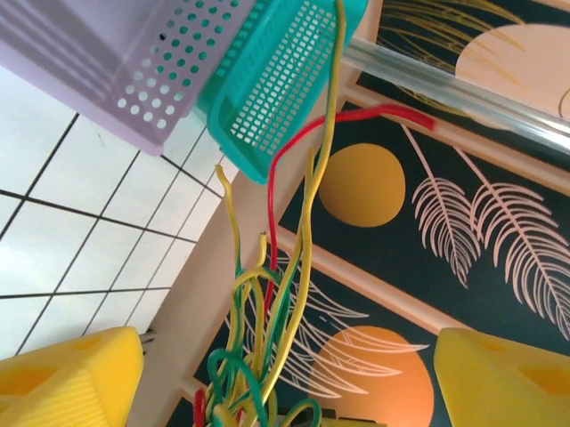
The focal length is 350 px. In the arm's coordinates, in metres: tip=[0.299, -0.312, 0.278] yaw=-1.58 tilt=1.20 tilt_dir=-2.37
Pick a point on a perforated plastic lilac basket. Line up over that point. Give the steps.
Perforated plastic lilac basket: at (129, 62)
Going straight down, the gripper lands: left of the picture
Error right in the picture ≈ 0.148 m
Error up in the picture ≈ -0.150 m
Picture right, in the arm's axes = (cos(yaw), sin(yaw)) = (cos(-1.58), sin(-1.58)) = (-0.009, -1.000)
Picture up, in the arm's axes = (-sin(yaw), cos(yaw)) = (1.000, -0.009)
Move = error right × picture right + error up × picture up = 0.148 × (-0.009, -1.000) + (-0.150) × (1.000, -0.009) = (-0.151, -0.147) m
Goal = tip + move = (0.299, -0.312) + (-0.151, -0.147) = (0.148, -0.459) m
Distance to move = √((-0.151)² + (-0.147)²) = 0.211 m
Lined up before moving (within 0.02 m)? 0.211 ≥ 0.02, so no
